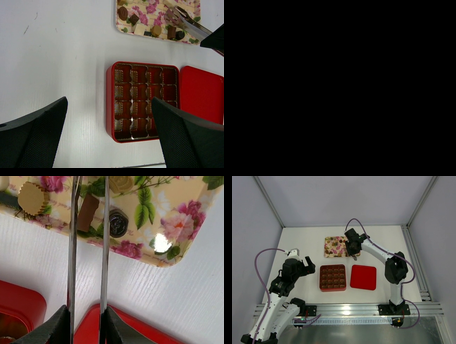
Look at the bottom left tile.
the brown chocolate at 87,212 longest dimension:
35 millimetres.
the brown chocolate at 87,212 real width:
14 millimetres.
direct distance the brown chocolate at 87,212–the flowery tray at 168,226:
88 millimetres.
